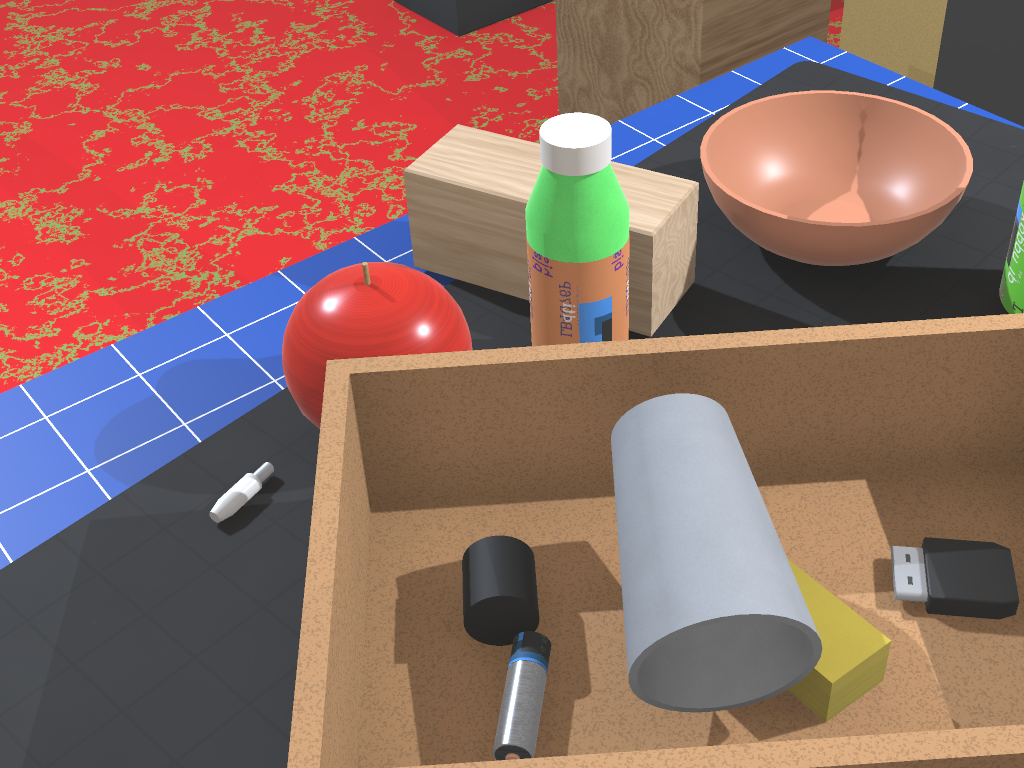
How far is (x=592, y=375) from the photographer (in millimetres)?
530

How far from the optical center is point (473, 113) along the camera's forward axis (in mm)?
2574

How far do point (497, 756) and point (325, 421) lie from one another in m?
0.137

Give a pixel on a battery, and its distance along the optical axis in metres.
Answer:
[522, 697], 0.471 metres

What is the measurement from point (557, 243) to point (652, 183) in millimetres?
100

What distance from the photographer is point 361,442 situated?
0.547 meters

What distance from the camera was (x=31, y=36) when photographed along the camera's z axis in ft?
9.657

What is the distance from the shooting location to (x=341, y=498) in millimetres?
474

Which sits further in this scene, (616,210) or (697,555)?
(616,210)

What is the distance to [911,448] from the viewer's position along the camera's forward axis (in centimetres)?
56.3

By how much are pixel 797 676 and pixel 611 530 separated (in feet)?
0.381

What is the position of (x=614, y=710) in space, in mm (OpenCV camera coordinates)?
(37, 117, 482)

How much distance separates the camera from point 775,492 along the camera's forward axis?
0.563 metres

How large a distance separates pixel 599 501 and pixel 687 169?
27.8cm

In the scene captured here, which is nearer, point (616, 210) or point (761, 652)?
point (761, 652)

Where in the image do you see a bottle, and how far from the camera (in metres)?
[577,236], 0.565 metres

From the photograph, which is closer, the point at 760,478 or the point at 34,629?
the point at 34,629

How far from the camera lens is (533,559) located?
0.516 m

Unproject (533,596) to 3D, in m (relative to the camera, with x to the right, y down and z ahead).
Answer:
(0.008, 0.079, 0.498)
